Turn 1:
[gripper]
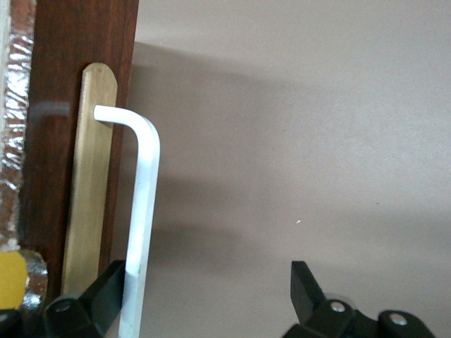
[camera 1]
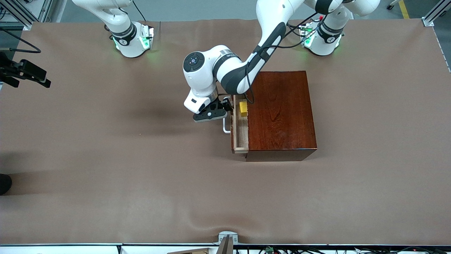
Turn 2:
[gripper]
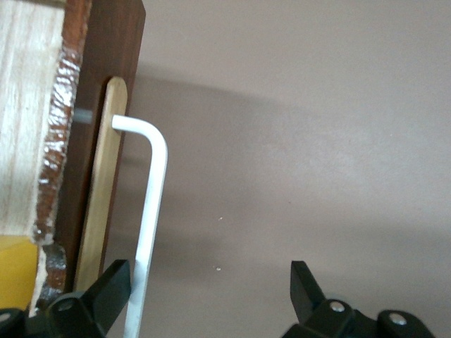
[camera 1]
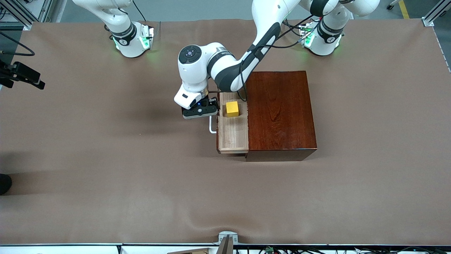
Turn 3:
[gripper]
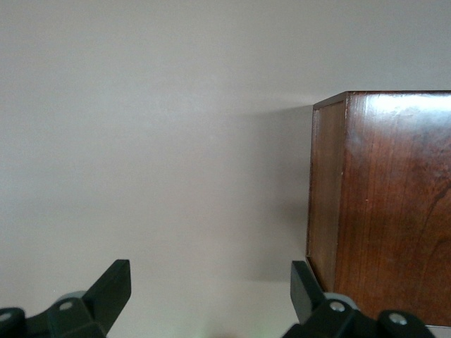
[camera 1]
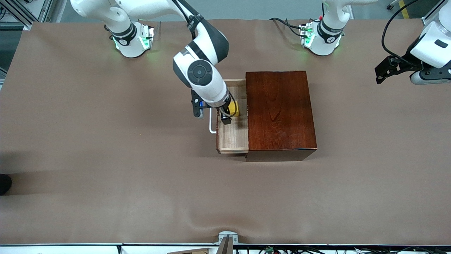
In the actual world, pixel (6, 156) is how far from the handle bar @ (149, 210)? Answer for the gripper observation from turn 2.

approx. 12.2 cm

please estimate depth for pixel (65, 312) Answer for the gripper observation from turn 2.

approx. 10.0 cm

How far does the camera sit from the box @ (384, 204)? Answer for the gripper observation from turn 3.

approx. 38.5 cm

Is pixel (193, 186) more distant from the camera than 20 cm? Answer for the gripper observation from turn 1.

yes

